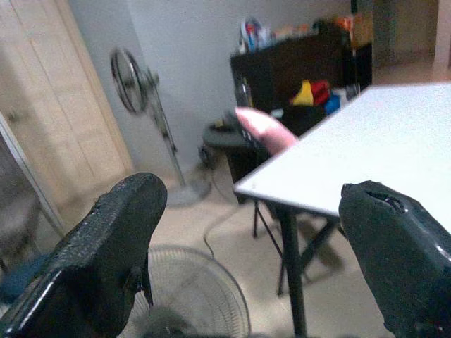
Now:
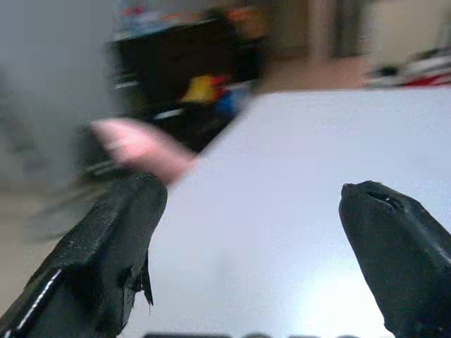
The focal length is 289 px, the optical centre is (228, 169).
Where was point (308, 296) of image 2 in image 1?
hidden
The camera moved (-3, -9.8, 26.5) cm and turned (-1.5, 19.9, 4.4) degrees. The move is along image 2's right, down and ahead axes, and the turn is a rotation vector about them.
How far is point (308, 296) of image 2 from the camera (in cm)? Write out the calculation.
Match in image 1: hidden, so can't triangulate
Estimated depth ≈ 24.5 cm
